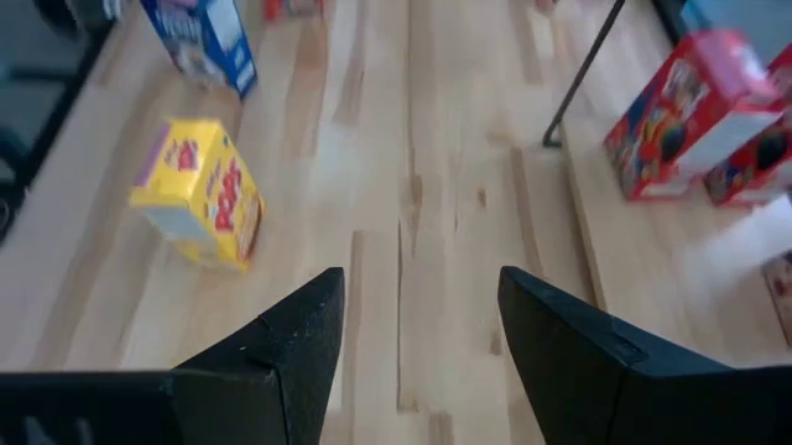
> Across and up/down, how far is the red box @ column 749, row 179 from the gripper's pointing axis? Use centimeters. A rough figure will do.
right by 27 / down by 3
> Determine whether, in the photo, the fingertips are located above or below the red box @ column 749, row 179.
below
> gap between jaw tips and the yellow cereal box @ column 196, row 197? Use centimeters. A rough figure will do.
21
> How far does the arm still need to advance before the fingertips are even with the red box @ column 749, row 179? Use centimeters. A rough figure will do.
22
